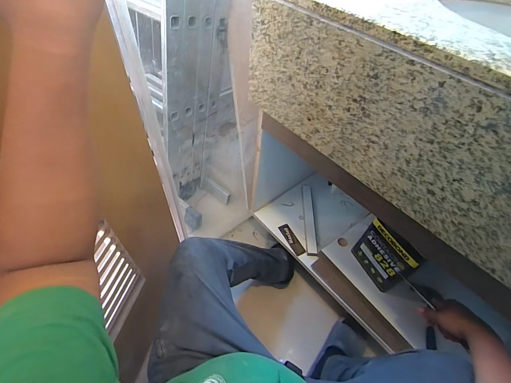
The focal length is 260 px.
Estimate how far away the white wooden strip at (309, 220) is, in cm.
102.2
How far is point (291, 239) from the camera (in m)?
0.967
